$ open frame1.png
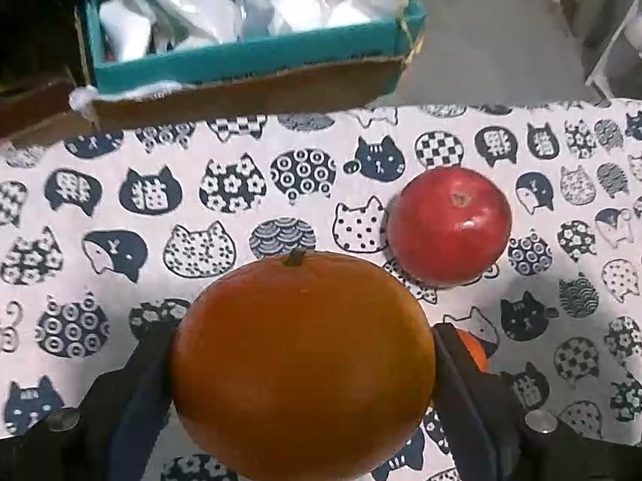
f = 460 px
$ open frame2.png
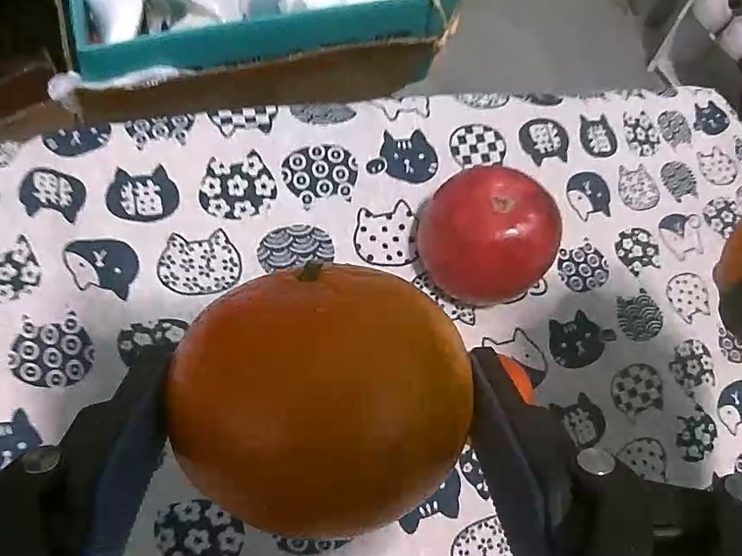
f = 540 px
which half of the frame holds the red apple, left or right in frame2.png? Right
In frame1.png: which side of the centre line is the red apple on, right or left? Right
